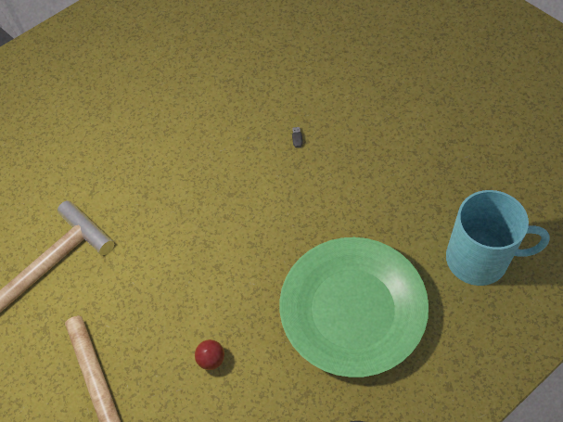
Would you say the ball near [209, 354] sits under 50 centimetres away from the camera? Answer yes or no.
no

Camera-to-plate near [353, 307] range in centimetres? Digits only.
82.8

How far from the camera would you say the hammer near [50, 258] is in centimetres? Digits only.
89.6

